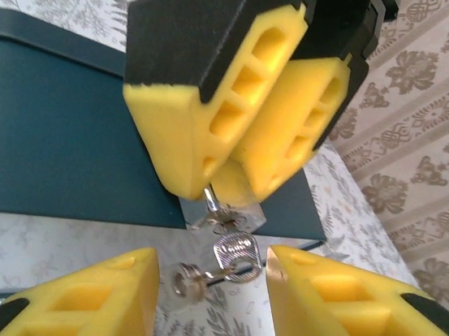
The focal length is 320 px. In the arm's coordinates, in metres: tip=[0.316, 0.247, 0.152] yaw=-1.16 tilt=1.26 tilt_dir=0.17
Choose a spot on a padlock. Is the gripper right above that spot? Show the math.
Padlock: pixel (197, 213)
Spot straight below the gripper: (196, 270)
Error right in the picture ~ -0.007 m
Error up in the picture ~ 0.013 m
Picture right, in the arm's axes = (cos(yaw), sin(yaw)) = (cos(-1.16), sin(-1.16)) = (0.399, -0.917)
Picture up, in the arm's axes = (-sin(yaw), cos(yaw)) = (0.917, 0.399)
Move = error right * picture right + error up * picture up = -0.007 * (0.399, -0.917) + 0.013 * (0.917, 0.399) = (0.009, 0.012) m
New position = tip + move = (0.316, 0.247) + (0.009, 0.012) = (0.325, 0.259) m
Distance to move = sqrt(0.009**2 + 0.012**2) = 0.015 m
Lined up (within 0.02 m)? 0.015 < 0.02, so yes
